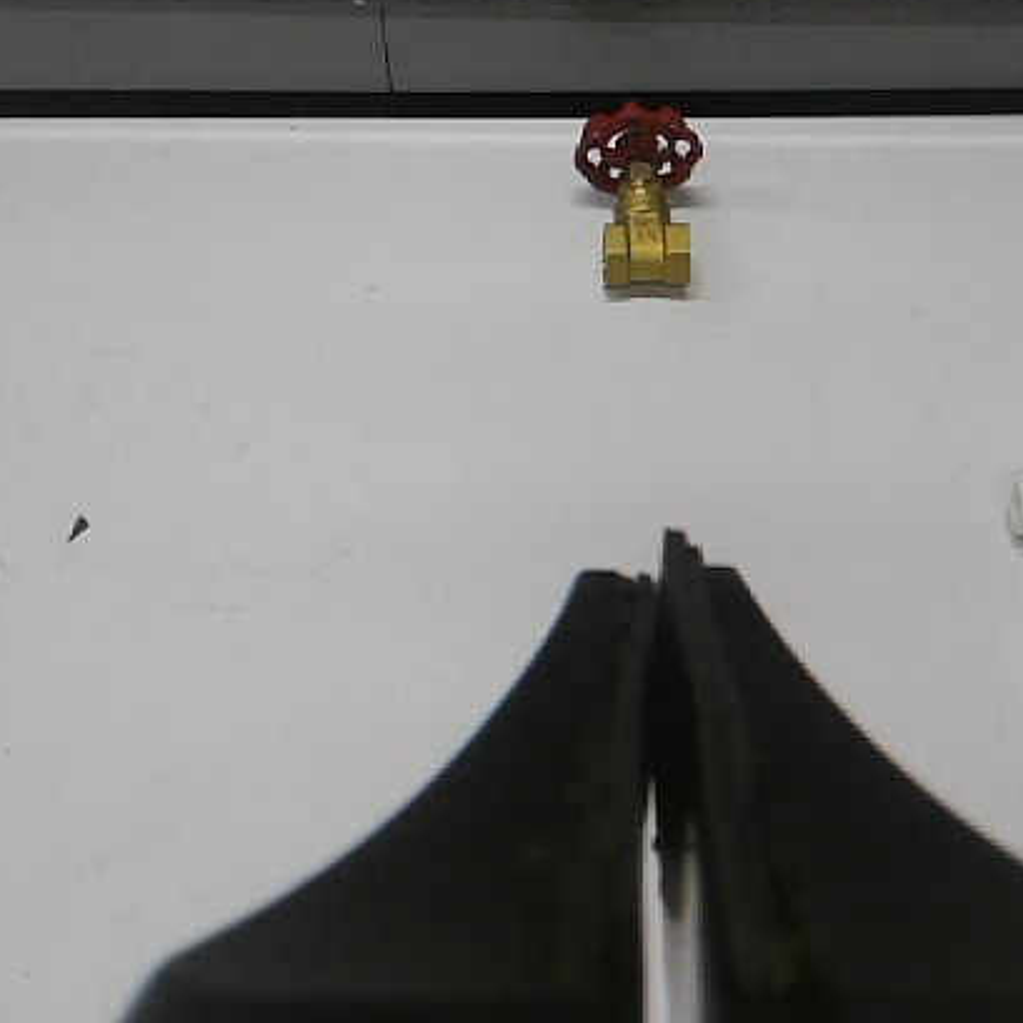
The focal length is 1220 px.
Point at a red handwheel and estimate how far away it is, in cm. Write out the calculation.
Location: (641, 133)
Opposite edges: (577, 151), (699, 140)
Apparent size = sqrt((699 - 577)**2 + (151 - 140)**2) = 122 px
Real size ~ 5.0 cm
Depth = focal length * real size / apparent size = 1220 * 5.0 / 122 = 50.0 cm
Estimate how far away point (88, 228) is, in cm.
49.4
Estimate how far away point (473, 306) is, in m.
0.47
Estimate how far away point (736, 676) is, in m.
0.10
